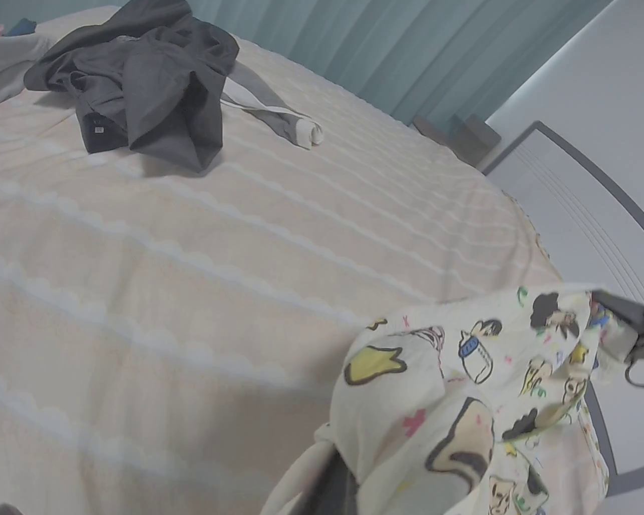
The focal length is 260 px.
Please report the distance between the lens and the point at (380, 81).
Answer: ~1210 mm
I want to know how far the point at (347, 237) is from the camera.
Answer: ~340 mm
Now determine: the point at (241, 202) or the point at (338, 110), which is farther from the camera?
Answer: the point at (338, 110)
